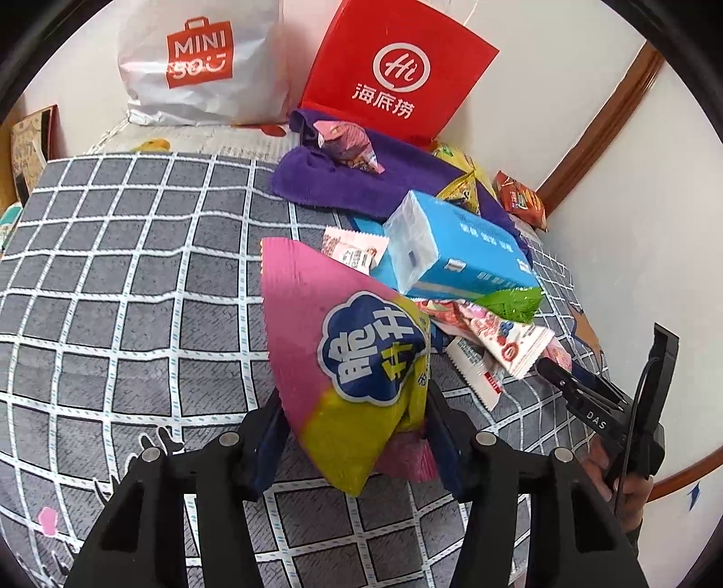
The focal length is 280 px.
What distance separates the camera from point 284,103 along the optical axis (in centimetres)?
31.9

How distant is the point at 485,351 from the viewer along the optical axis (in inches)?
7.76

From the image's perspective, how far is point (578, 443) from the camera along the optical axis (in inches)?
9.50

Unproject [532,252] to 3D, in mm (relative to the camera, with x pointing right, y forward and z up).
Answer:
(342, 455, 121)

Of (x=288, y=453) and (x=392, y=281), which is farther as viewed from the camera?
(x=392, y=281)

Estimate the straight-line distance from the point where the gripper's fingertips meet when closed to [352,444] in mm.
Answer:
46

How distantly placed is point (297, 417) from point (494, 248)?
23.4cm

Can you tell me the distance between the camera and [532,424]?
20.9 centimetres

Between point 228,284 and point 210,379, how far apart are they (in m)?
0.07

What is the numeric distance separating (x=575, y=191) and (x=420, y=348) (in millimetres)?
842

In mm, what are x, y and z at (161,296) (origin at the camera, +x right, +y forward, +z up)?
(-123, 144, 11)

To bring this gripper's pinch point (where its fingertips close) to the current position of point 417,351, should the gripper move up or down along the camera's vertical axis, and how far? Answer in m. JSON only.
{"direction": "up", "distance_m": 0.023}

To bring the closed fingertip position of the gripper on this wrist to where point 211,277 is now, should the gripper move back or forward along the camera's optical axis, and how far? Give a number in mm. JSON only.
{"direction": "forward", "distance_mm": 37}

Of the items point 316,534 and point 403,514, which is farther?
point 403,514

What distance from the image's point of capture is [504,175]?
55.6cm

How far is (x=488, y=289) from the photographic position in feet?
0.79

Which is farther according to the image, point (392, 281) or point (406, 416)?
point (392, 281)

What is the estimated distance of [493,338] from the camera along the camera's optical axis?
17.1 centimetres

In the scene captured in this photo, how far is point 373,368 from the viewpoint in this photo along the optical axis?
0.268 ft

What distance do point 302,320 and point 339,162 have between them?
0.30 m

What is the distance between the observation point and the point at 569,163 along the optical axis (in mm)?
523

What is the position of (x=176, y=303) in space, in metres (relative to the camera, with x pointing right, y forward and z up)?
(-0.111, 0.145, 0.007)

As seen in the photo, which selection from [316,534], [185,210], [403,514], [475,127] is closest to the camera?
[316,534]

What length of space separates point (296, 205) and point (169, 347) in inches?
6.69

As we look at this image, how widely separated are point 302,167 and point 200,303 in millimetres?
145

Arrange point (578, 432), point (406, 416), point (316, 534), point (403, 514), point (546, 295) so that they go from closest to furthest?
point (406, 416) < point (316, 534) < point (403, 514) < point (578, 432) < point (546, 295)

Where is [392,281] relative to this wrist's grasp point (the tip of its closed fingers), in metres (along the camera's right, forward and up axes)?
(0.031, 0.107, 0.063)
